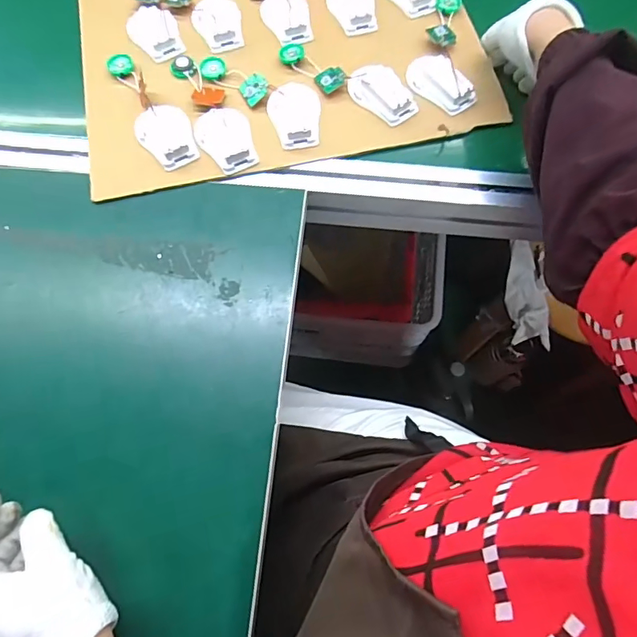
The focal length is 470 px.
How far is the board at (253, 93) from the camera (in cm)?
49.4
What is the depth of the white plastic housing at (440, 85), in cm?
49.4
